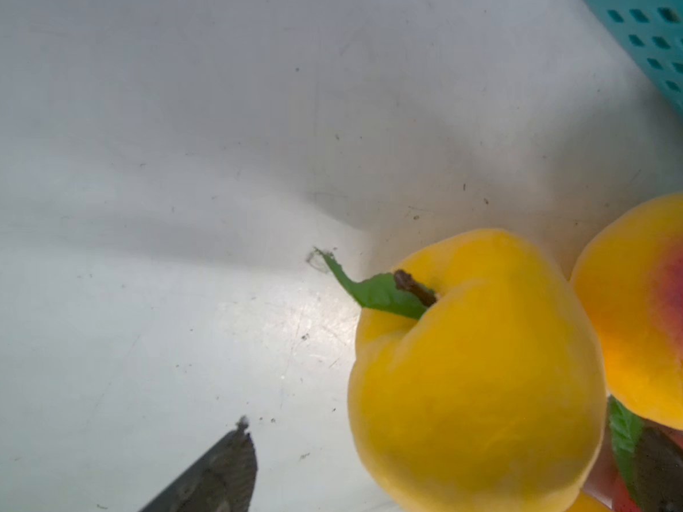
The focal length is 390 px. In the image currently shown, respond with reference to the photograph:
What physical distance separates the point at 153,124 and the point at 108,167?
0.061ft

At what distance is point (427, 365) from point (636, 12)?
0.107 m

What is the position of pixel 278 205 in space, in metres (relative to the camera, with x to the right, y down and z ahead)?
(-0.020, -0.017, 0.140)

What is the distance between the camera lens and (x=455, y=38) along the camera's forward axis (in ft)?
0.390

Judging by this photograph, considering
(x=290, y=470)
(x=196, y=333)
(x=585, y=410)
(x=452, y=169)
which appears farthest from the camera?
(x=290, y=470)

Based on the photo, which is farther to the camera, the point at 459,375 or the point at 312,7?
the point at 312,7

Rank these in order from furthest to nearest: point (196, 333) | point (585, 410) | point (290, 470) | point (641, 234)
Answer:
point (290, 470), point (196, 333), point (641, 234), point (585, 410)

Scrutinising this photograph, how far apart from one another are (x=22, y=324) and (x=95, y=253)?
3.2cm

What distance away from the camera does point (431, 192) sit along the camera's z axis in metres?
0.138

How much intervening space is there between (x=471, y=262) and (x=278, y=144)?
73mm

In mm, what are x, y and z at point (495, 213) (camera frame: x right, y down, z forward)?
(60, -15, 140)

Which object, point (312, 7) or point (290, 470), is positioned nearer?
point (312, 7)

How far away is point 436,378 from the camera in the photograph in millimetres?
87

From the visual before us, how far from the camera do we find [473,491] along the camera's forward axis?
8.5 centimetres

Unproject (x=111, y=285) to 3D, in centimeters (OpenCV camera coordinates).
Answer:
(-7.3, 0.8, 15.0)

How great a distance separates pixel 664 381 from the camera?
9.5 centimetres

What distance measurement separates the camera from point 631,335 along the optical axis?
0.099m

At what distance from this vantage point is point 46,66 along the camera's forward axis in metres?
0.126

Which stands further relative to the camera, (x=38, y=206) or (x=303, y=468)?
(x=303, y=468)

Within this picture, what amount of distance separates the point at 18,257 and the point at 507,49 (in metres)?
0.168

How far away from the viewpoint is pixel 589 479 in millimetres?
186

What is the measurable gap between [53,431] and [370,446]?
12.8 cm

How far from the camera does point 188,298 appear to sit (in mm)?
152
